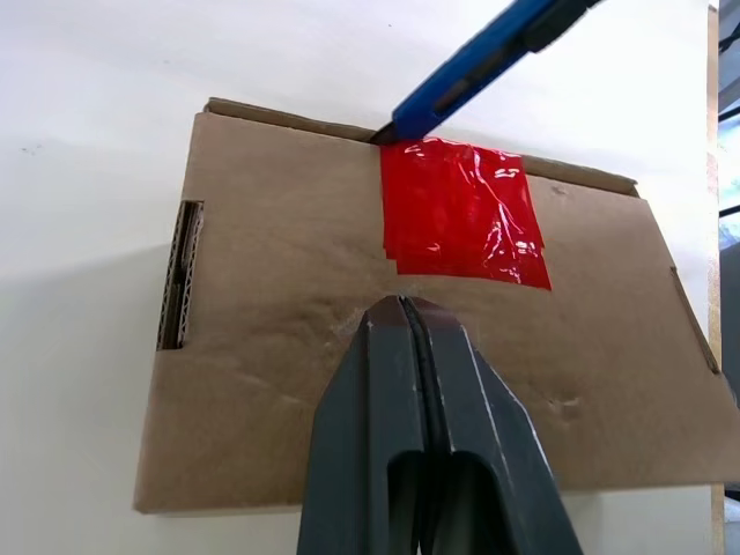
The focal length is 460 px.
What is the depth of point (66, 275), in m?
0.145
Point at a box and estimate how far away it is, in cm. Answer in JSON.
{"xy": [279, 265], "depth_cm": 10.4}
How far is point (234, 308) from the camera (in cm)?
9.7
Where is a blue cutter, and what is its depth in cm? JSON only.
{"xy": [530, 23], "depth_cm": 10.5}
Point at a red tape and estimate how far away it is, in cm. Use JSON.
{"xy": [458, 213], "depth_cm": 12.5}
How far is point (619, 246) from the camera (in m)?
0.137
